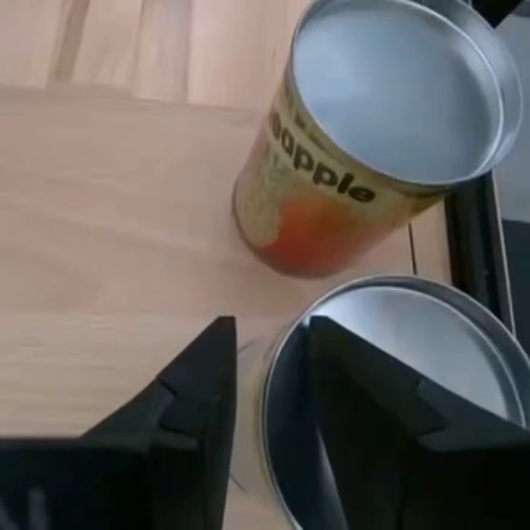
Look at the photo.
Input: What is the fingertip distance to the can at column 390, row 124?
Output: 7.0 cm
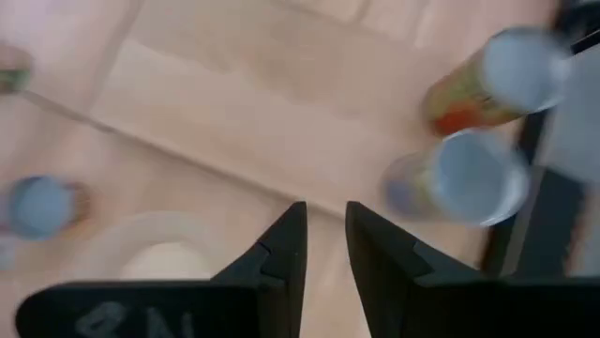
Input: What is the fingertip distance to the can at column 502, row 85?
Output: 19.5 cm
